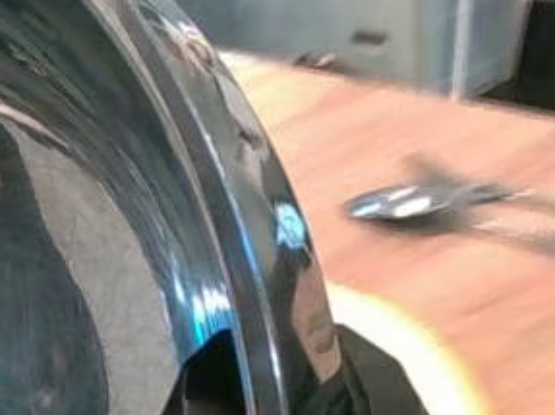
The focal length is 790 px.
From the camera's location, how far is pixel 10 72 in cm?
11.1

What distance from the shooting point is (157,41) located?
0.230ft

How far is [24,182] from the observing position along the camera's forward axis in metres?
0.12

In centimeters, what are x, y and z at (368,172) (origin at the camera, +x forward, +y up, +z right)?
(52.2, 2.2, 5.8)

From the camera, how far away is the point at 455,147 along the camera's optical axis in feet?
1.77

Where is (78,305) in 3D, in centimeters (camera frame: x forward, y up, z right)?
(11.6, -1.5, -3.0)

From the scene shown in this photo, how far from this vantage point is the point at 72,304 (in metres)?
0.12

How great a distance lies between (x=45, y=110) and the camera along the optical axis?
11.0 centimetres

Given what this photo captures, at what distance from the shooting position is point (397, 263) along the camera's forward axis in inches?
16.51

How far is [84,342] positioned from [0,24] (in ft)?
0.16

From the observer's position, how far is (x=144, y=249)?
0.353 ft

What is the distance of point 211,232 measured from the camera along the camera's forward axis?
0.07 m

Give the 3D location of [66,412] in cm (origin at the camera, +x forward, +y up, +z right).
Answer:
(12.0, -3.3, -3.3)
